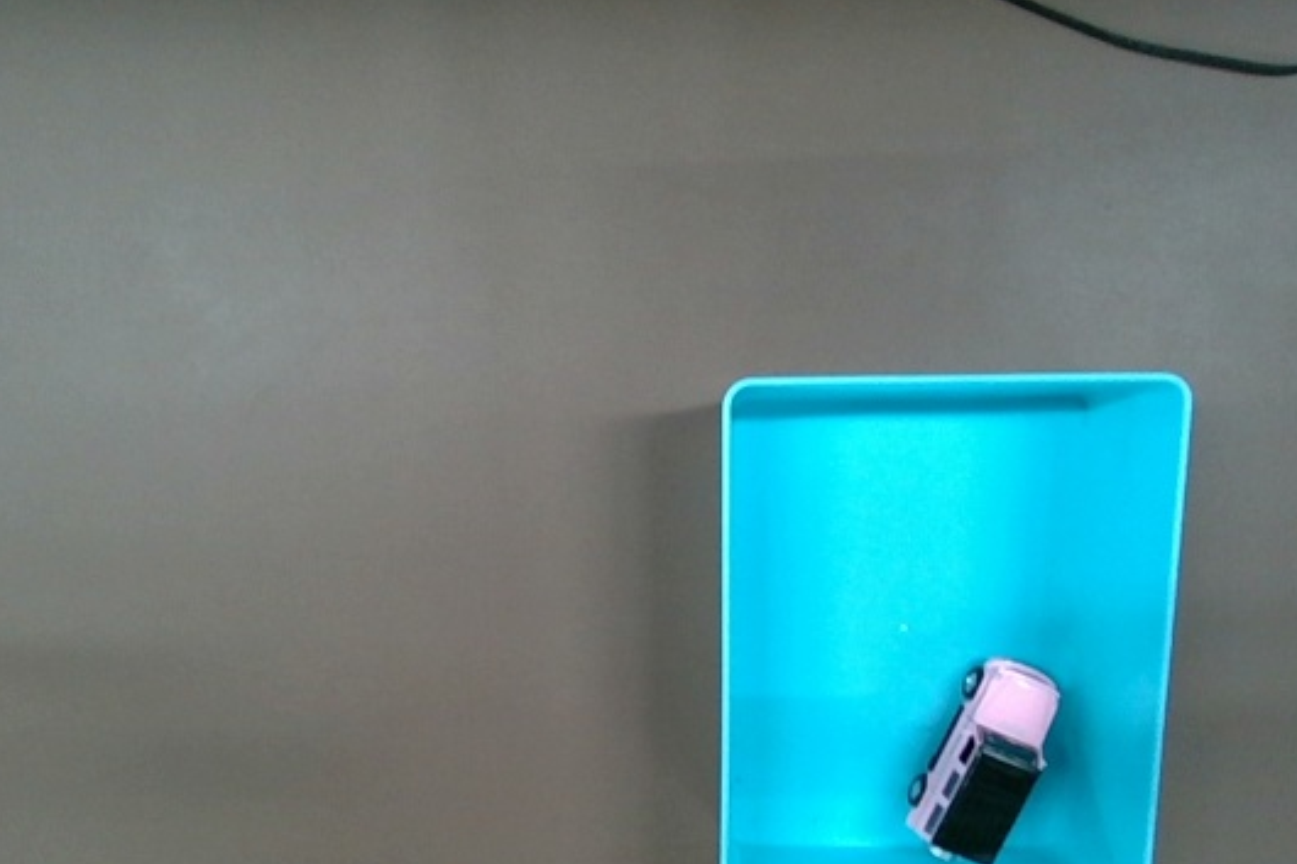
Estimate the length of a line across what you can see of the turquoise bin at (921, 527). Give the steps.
True size: about 26.0 cm
Opposite edges: (724, 657), (1169, 660)
Size in pixels = sqrt((1169 - 724)^2 + (660 - 657)^2) = 445 px
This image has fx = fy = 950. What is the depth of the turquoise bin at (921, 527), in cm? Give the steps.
Distance from the camera = focal length * true size / size in pixels = 950 * 26.0 / 445 = 55.5 cm
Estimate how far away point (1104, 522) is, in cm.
57.6
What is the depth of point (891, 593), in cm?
62.1
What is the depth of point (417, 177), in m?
0.601
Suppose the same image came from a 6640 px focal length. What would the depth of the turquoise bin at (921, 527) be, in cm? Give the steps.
Distance from the camera = focal length * true size / size in pixels = 6640 * 26.0 / 445 = 388.0 cm
